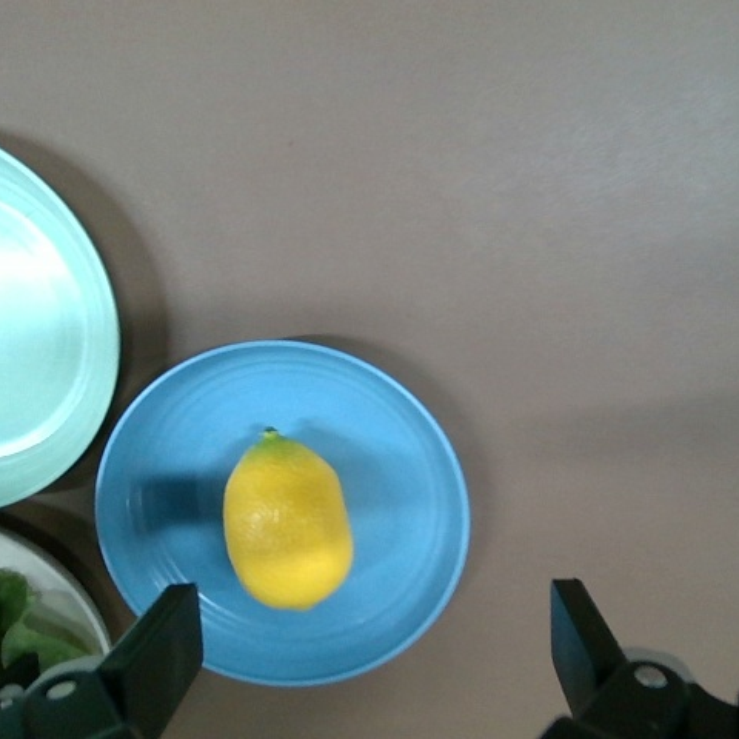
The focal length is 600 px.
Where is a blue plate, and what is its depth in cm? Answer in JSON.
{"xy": [177, 442], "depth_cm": 32.4}
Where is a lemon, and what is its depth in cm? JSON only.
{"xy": [287, 530], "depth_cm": 27.8}
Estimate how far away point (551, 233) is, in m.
0.313
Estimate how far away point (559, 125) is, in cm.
30.2
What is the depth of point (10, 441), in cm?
32.1
